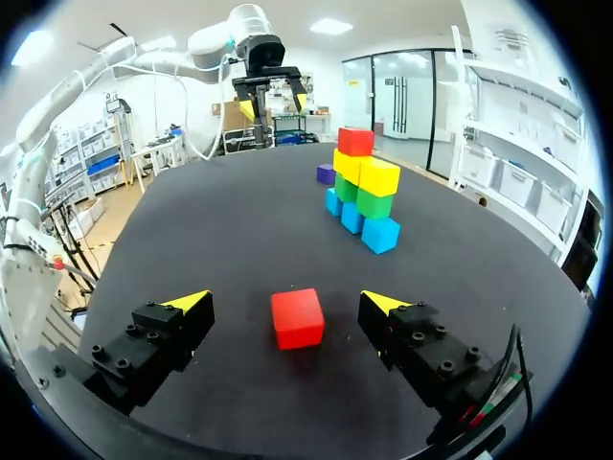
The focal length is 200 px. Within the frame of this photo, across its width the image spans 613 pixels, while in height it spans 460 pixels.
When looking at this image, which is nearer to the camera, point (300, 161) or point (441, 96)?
point (300, 161)

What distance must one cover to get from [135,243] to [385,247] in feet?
1.076

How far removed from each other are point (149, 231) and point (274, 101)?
4605 mm

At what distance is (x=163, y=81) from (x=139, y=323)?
4.714 metres

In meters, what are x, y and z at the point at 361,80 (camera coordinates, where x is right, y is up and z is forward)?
(1.645, 3.410, 3.789)

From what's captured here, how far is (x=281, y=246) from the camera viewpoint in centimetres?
22.2

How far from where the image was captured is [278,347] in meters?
0.123

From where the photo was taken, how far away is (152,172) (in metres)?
3.057

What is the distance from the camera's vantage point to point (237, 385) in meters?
0.095

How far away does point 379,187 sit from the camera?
18.5cm

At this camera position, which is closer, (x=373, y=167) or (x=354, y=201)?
(x=373, y=167)

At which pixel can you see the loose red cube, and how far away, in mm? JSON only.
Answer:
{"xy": [298, 319], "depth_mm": 112}

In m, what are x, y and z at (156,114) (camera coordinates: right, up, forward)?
(-2.789, 2.217, 3.002)

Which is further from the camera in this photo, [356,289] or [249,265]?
[249,265]

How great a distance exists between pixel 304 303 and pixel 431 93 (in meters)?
4.078

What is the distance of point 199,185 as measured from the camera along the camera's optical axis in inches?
15.86

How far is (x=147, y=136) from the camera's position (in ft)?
10.197

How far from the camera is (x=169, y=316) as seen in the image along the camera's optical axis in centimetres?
6.1
